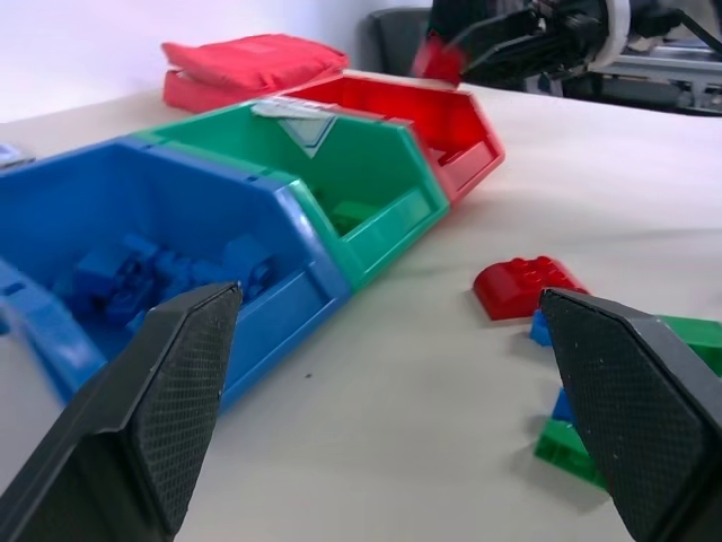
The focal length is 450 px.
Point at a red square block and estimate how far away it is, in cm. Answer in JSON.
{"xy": [508, 287], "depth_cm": 25.8}
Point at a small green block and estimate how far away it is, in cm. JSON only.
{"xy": [701, 335], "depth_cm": 20.9}
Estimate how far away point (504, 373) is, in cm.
22.6
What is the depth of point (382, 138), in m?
0.315
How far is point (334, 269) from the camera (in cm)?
23.2
